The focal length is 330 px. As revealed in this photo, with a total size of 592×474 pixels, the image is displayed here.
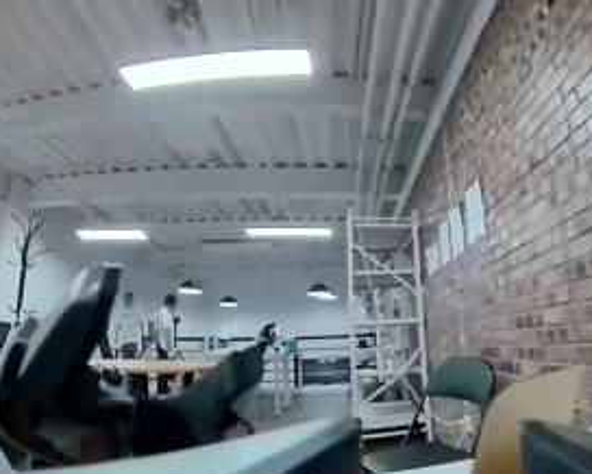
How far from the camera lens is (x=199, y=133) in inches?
142.01

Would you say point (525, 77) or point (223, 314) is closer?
point (525, 77)

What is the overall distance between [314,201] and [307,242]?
583 mm

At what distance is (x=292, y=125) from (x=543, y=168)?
2.784 meters

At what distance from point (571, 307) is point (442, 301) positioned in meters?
1.368

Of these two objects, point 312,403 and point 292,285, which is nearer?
point 312,403

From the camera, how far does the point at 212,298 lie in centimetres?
497.6

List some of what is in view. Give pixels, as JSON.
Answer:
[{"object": "card stand", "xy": [506, 472]}]

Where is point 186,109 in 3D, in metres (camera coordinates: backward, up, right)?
(-2.877, 1.042, -0.963)

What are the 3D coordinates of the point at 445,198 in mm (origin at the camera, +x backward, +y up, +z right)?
(-1963, 261, 933)

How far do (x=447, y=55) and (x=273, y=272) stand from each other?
11.643 ft

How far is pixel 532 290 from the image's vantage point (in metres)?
0.888

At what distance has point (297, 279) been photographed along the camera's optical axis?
4.717 m

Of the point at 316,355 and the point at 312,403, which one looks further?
the point at 316,355

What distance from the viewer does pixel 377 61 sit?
194.4 centimetres

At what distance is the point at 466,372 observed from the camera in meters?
1.134

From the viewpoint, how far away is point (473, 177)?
4.794 feet

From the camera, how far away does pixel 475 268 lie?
1418 millimetres
